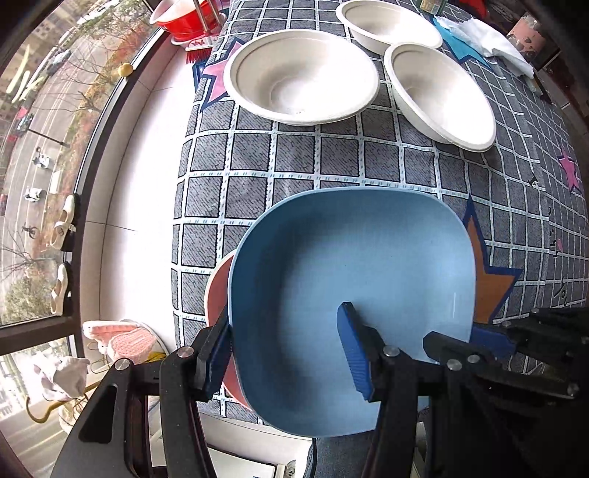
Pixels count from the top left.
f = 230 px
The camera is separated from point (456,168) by 17.9 cm.
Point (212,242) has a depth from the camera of 19.3 cm.
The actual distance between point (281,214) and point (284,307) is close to 5.6 cm.
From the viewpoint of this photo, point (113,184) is 84.8 cm away.
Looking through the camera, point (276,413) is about 10.9 cm away.
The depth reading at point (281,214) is 11.3 cm.
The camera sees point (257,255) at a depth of 11.9 cm.
